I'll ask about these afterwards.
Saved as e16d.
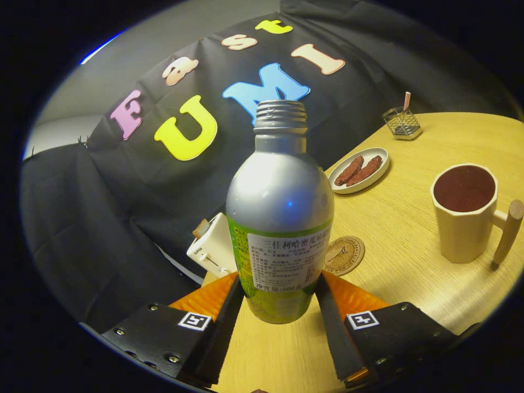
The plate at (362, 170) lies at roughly 422 millimeters from the camera.
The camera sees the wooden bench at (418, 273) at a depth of 140 millimeters.
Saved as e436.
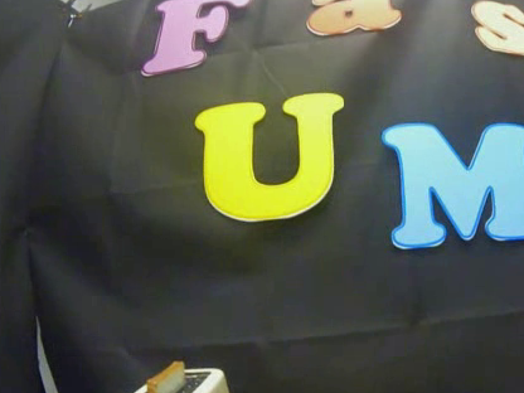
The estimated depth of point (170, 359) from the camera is 765 millimeters.
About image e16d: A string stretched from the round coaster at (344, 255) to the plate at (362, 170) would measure 285 millimeters.
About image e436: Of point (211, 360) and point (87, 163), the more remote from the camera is point (87, 163).
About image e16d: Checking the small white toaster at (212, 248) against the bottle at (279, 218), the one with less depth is the bottle.
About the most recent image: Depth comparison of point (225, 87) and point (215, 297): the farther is point (225, 87).
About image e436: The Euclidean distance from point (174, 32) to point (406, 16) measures 554 millimeters.
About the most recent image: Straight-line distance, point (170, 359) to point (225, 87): 653 millimeters.
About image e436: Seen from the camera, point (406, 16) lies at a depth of 875 millimeters.
